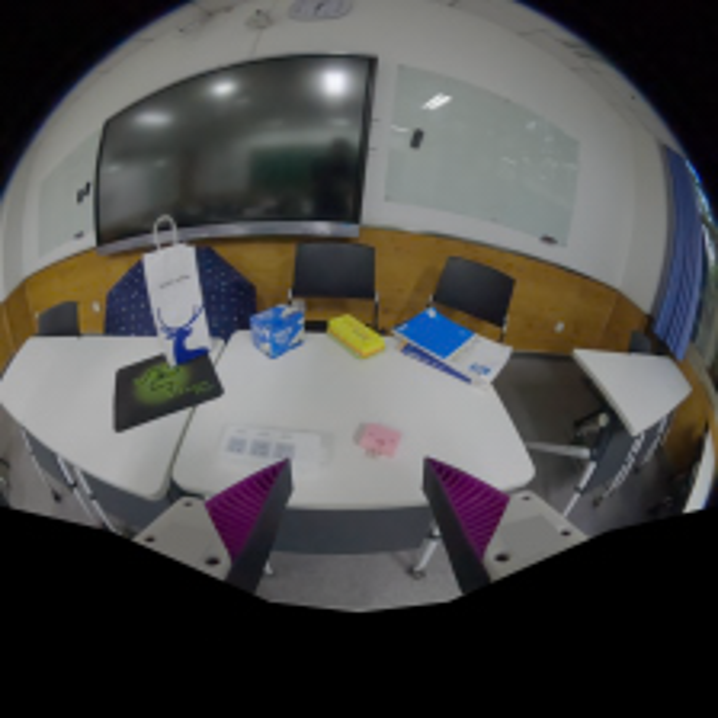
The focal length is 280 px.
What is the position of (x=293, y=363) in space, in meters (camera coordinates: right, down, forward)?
(-0.161, 0.014, 0.671)

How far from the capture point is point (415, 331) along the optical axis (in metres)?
0.799

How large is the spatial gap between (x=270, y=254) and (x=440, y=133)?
4.174 feet

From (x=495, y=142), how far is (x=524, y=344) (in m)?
1.689

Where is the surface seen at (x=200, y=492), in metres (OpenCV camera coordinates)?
(-0.270, 0.227, 0.378)

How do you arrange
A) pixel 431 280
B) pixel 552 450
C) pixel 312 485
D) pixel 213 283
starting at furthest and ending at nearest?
pixel 431 280
pixel 213 283
pixel 552 450
pixel 312 485

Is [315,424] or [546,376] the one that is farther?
[546,376]

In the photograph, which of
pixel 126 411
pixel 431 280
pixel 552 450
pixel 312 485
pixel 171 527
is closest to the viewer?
pixel 171 527

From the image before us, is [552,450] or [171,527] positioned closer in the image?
[171,527]

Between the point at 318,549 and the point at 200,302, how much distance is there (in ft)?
2.482

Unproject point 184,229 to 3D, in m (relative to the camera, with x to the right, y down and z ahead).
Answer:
(-1.031, -0.757, 1.277)

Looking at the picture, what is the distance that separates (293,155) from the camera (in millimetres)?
1130

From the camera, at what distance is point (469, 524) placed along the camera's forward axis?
0.290 ft

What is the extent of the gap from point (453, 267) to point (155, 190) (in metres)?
1.853

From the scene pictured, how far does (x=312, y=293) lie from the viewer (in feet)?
4.696

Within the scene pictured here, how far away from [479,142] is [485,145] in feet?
0.160

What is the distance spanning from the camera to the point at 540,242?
63.19 inches

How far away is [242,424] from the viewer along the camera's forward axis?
1.656ft

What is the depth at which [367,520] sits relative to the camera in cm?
54.6

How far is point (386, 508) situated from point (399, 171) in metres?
1.605

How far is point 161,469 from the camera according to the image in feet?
1.251

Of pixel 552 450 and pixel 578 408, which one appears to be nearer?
pixel 552 450

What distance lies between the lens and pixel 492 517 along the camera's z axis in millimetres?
88
